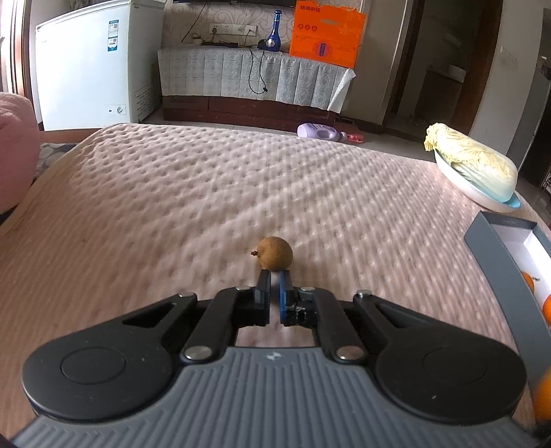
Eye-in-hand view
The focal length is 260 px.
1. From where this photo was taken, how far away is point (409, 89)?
Roughly 2780 millimeters.
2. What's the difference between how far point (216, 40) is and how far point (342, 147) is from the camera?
Roughly 1168 millimeters.
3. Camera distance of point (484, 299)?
Roughly 178 millimeters.
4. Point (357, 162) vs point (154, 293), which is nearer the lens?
Point (154, 293).
